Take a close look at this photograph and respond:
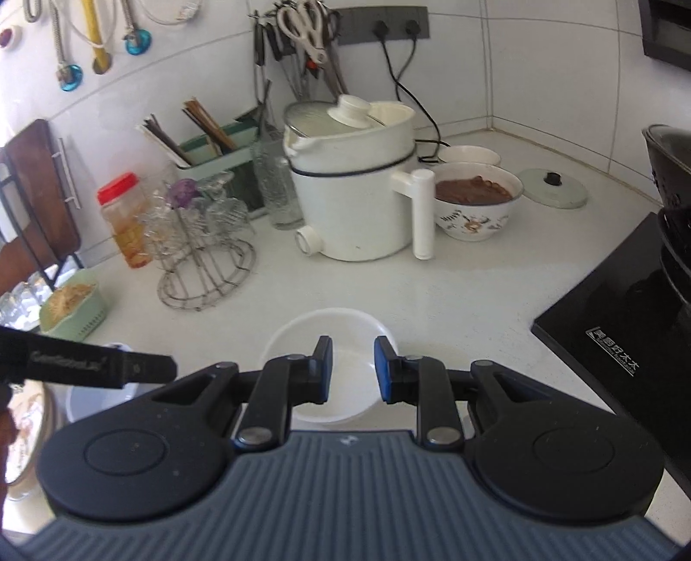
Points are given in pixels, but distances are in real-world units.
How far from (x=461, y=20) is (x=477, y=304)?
75.7cm

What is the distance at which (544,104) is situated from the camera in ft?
2.082

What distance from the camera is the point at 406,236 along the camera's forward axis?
42.7cm

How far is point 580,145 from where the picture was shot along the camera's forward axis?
0.591m

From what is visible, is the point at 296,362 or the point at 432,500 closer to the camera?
the point at 432,500

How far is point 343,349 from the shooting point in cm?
30.7

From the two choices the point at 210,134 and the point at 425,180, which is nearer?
the point at 425,180

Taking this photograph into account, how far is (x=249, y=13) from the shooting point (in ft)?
1.496

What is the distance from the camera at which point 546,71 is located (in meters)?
0.576

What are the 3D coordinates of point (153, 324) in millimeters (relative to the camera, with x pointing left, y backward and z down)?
(282, -390, 86)

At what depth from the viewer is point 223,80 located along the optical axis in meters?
0.512

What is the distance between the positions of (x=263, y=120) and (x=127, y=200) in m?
0.290

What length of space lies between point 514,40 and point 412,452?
93.6 cm

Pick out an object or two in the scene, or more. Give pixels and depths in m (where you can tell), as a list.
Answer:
- utensil holder (216, 147): 0.510 m
- lid (553, 188): 0.497 m
- white electric pot (359, 190): 0.358 m
- black cooktop (626, 341)

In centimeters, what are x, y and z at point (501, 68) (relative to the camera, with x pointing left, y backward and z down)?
(-42.2, -69.7, -54.8)

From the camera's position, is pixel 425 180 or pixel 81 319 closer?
pixel 425 180

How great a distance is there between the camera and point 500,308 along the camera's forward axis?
0.330 metres

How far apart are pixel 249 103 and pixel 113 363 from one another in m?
0.584
